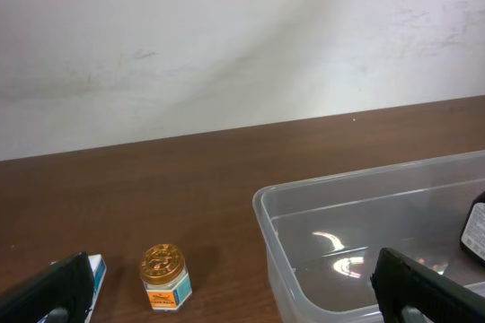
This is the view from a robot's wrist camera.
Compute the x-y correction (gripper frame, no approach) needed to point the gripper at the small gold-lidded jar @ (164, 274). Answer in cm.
6.0 centimetres to the left, 12.1 centimetres down
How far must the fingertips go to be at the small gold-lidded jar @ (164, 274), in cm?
approx. 17.3 centimetres
